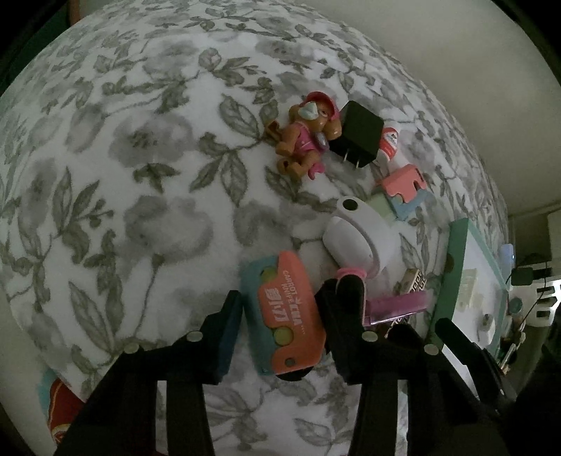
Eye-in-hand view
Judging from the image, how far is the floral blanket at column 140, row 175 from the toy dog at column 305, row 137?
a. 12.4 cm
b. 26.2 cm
a.
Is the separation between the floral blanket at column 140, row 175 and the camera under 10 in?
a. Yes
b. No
a.
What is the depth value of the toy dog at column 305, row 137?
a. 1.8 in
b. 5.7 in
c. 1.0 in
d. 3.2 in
b.
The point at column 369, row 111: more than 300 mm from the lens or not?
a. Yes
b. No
b.
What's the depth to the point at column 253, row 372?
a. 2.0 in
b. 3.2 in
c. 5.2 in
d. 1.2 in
c.
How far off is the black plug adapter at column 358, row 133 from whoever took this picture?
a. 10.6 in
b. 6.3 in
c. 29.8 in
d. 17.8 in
b.
